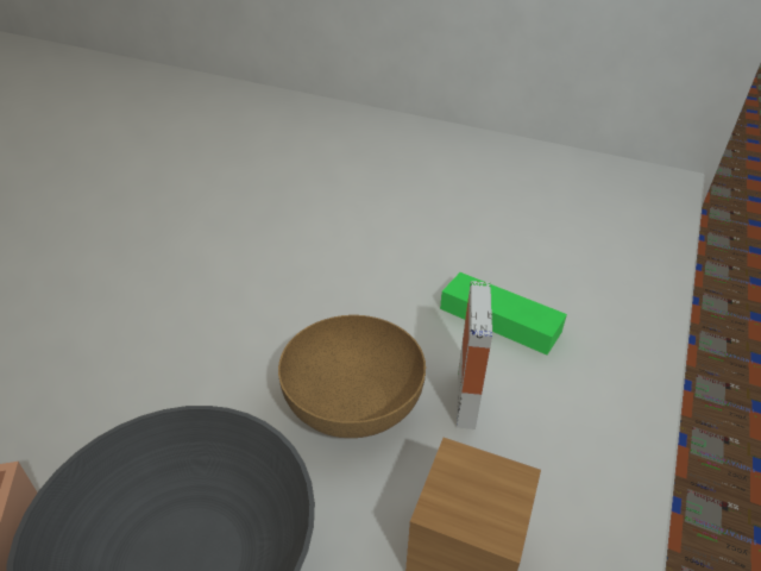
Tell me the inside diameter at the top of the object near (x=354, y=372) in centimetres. Approximately 10.1 cm
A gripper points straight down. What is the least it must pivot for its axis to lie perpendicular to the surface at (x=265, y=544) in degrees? Approximately 38 degrees
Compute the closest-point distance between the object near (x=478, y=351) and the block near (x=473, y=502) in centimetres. Approximately 5.5 cm
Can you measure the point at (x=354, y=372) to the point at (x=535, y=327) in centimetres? Approximately 15.1 cm
